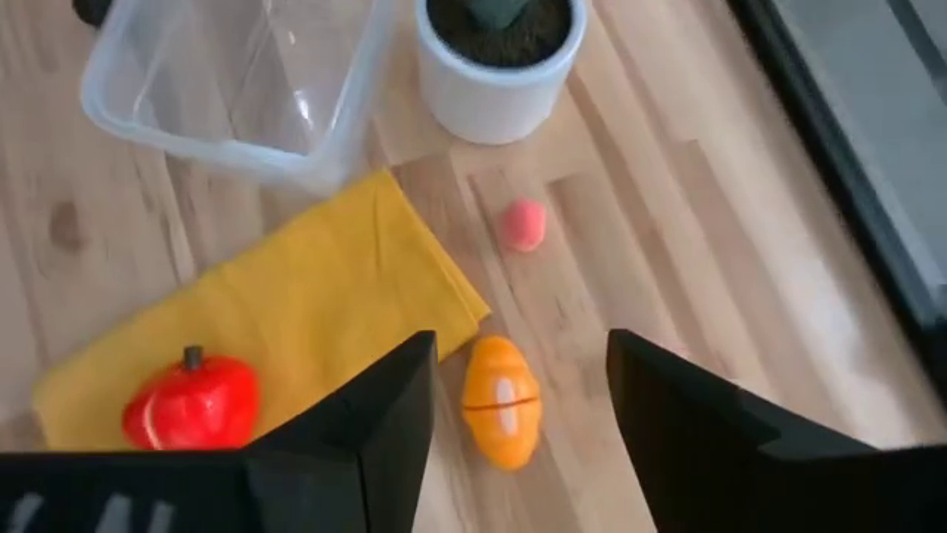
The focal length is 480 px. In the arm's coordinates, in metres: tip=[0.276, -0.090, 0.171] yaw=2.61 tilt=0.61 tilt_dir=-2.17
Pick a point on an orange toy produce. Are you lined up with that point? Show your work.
Orange toy produce: pixel (500, 387)
Where the gripper would land, going straight down: (488, 372)
Error right in the image ≈ 0.007 m
Error up in the image ≈ -0.008 m
Image right, in the arm's axes = (cos(yaw), sin(yaw)) = (cos(2.61), sin(2.61)) = (-0.862, 0.507)
Image up, in the arm's axes = (-sin(yaw), cos(yaw)) = (-0.507, -0.862)
Move = error right × image right + error up × image up = 0.007 × (-0.862, 0.507) + (-0.008) × (-0.507, -0.862) = (-0.002, 0.010) m
New position = tip + move = (0.276, -0.090) + (-0.002, 0.010) = (0.274, -0.080) m
Distance to move = √((-0.002)² + 0.010²) = 0.010 m
Lined up (within 0.02 m)? 0.010 < 0.02, so yes
